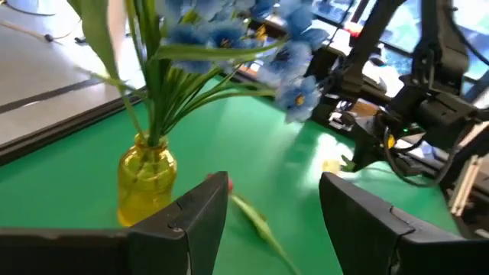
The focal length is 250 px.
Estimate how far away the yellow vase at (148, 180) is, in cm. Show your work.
Real span ~ 5.9 cm
Opposite edges: (118, 180), (174, 181)
Apparent span = sqrt((174 - 118)**2 + (181 - 180)**2) = 56 px
Depth = focal length * real span / apparent span = 250 * 5.9 / 56 = 26.3 cm
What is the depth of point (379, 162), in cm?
66.4
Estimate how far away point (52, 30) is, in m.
2.684
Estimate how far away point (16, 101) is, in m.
1.718
